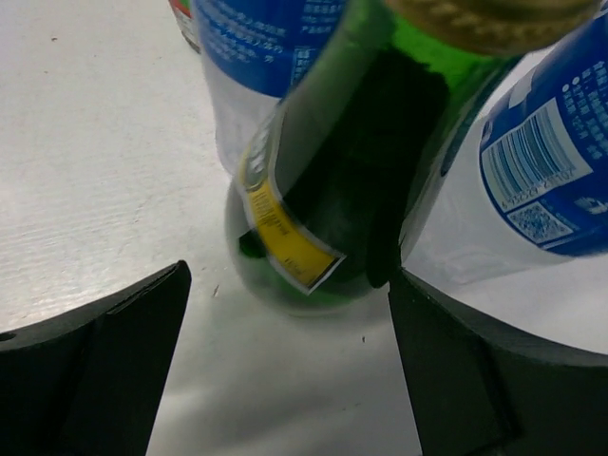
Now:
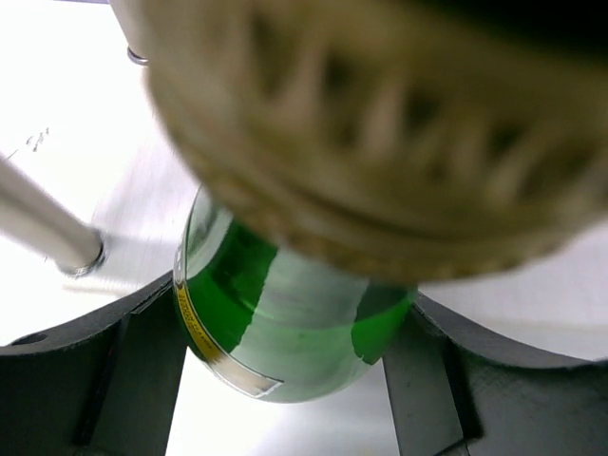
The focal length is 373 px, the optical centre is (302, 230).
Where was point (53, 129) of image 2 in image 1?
out of view
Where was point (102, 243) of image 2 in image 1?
out of view
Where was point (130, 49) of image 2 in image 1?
out of view
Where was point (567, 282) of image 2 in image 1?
out of view
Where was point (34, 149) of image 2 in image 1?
out of view
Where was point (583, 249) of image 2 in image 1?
out of view
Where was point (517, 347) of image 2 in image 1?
on the gripper
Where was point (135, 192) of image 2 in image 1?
out of view
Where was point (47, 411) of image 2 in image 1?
on the gripper
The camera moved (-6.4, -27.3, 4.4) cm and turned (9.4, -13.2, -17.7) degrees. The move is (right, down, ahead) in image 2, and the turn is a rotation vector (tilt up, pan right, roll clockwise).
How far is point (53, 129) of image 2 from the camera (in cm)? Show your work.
Match in image 1: out of view, so can't triangulate
Depth by eye ≈ 32.0 cm
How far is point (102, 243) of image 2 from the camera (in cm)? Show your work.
Match in image 1: out of view, so can't triangulate
Depth by eye ≈ 21.1 cm
